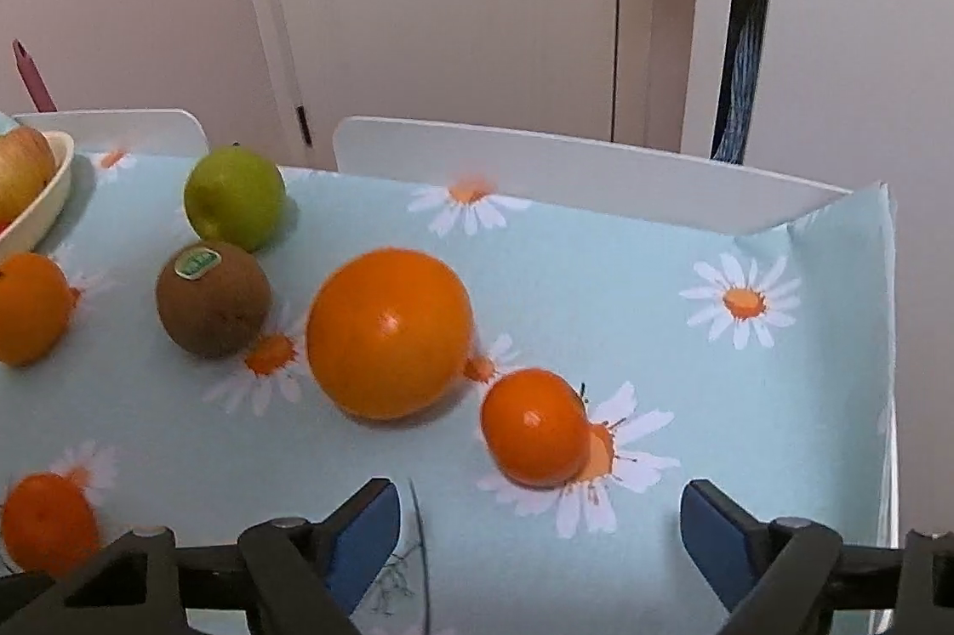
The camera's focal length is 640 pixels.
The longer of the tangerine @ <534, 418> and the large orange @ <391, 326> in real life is the large orange.
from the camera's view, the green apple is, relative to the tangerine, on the left.
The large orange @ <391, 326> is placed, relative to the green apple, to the right in this shot.
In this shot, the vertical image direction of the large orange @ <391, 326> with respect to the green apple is down.
